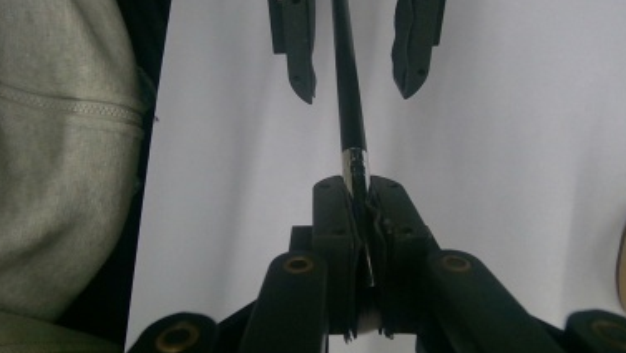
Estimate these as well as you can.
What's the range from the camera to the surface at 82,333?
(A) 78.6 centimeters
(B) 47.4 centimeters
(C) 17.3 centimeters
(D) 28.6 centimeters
(D) 28.6 centimeters
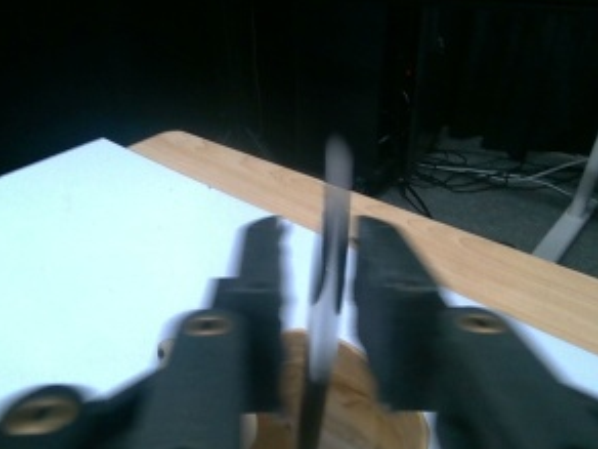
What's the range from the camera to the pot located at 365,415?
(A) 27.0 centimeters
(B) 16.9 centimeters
(B) 16.9 centimeters
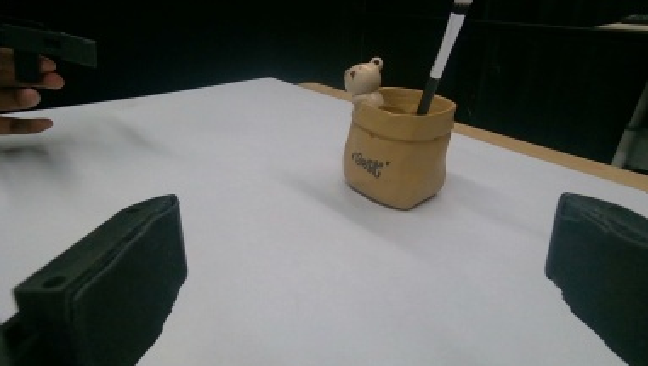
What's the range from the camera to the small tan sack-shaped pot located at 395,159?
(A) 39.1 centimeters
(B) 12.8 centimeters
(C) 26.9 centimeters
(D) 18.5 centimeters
(C) 26.9 centimeters
